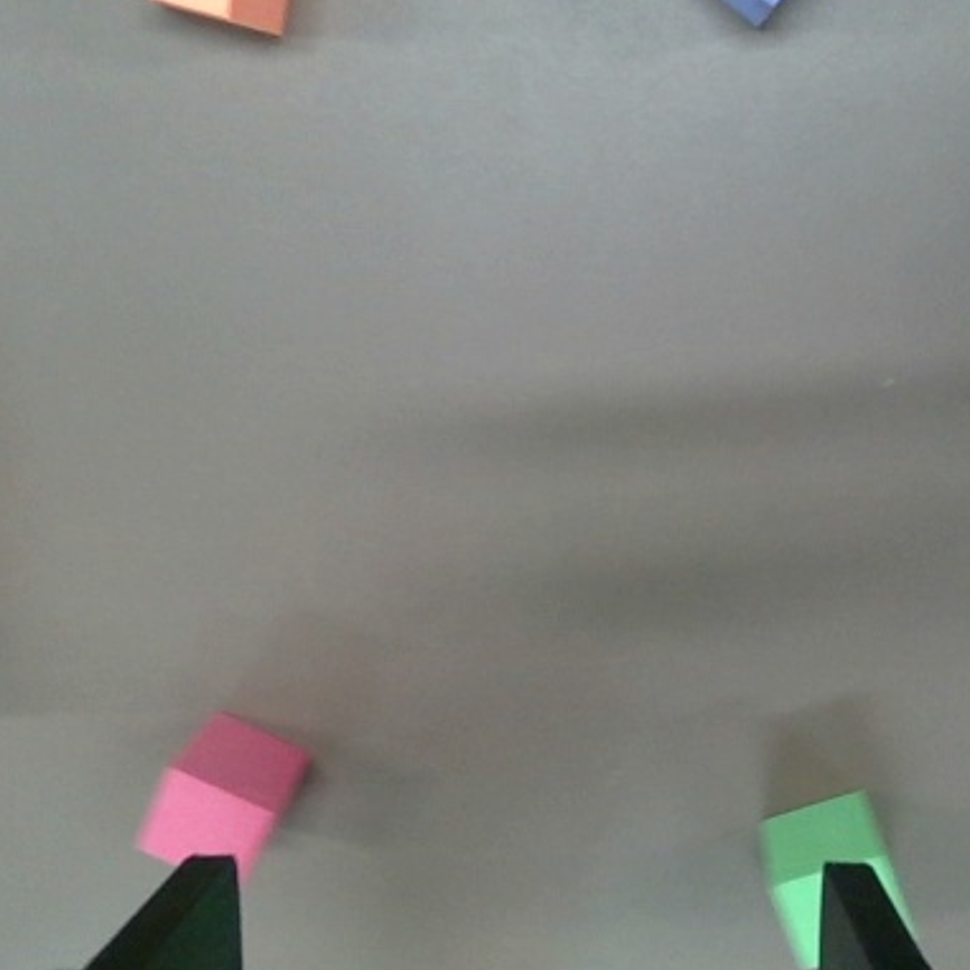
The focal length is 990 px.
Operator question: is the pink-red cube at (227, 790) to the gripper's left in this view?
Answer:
yes
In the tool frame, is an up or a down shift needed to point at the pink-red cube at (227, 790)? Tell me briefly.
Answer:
Move down.
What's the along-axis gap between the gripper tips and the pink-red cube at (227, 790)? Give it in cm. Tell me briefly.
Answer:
Approx. 35.0 cm.
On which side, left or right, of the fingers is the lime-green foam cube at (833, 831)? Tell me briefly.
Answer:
Hmm, right.
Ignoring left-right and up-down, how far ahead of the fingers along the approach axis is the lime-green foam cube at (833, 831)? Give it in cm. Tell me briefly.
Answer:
I'd say 37.0 cm.
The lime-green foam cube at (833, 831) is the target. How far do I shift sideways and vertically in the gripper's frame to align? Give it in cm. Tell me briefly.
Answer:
The gripper should go 14.1 cm right and 14.9 cm down.
